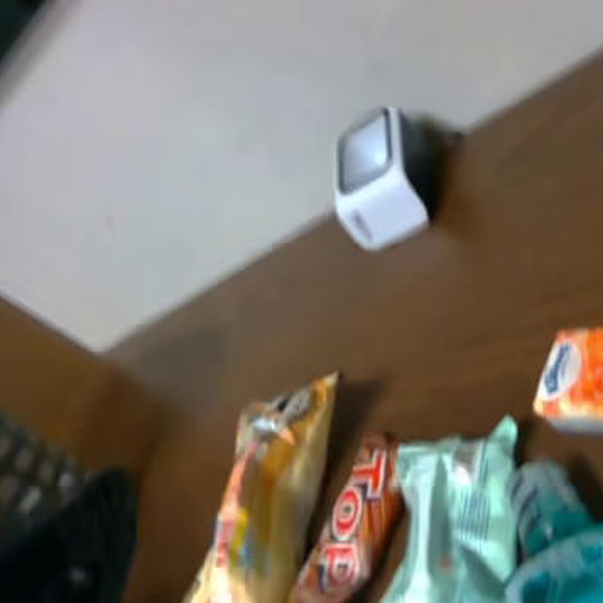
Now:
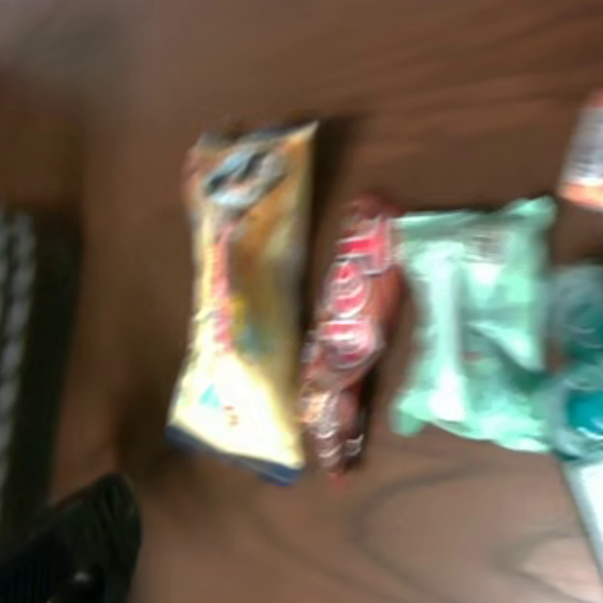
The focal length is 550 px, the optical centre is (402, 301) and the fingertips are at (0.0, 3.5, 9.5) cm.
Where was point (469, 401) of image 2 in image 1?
out of view
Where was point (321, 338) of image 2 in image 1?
[315, 562]
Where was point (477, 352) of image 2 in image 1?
[452, 559]
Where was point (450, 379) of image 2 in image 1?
[421, 579]
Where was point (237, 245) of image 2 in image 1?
[257, 463]
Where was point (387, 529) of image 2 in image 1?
out of view
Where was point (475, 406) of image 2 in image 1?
out of view
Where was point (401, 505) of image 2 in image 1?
out of view
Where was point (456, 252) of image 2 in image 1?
[438, 460]
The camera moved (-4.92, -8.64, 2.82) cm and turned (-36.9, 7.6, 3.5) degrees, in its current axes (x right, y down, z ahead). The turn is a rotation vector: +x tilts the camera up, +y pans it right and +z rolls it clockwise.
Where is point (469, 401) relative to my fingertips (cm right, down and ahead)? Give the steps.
Same point in image 1: out of view, so can't triangulate
Depth by eye ≈ 25.8 cm
Right of the camera = (x − centre x) × depth / focal length = (469 − 402) × 25.8 / 550 = 3.1 cm
Down from the camera = (y − centre y) × depth / focal length = (401 − 301) × 25.8 / 550 = 4.7 cm
Offset = (right, down, depth) − fingertips = (3.1, 4.7, 25.8) − (0.0, 3.5, 9.5) = (3.1, 1.2, 16.3) cm
Between the fingers? no
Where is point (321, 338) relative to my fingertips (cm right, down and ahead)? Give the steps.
Same point in image 1: (315, 562)
Lens distortion: small
Corrected for the turn = (315, 562) rotated by (36.9, -7.6, -3.5) degrees = (251, 197)
Disparity in y = 197 − 338 = -141 px
Pixels from centre = 197 − 301 = -104 px
Depth = (focal length × move down − pixels from centre × move ahead) / disparity = (550 × (-8.64) − (-104) × 2.82) / (-141) = (-4752 − (-293.28)) / (-141) = -4458.72 / (-141) = 31.6 cm
Right of the camera = (x − centre x) × depth / focal length = (321 − 402) × 31.6 / 550 = -4.7 cm
Down from the camera = (y − centre y) × depth / focal length = (338 − 301) × 31.6 / 550 = 2.1 cm
Offset = (right, down, depth) − fingertips = (-4.7, 2.1, 31.6) − (0.0, 3.5, 9.5) = (-4.7, -1.4, 22.1) cm
Between the fingers? no
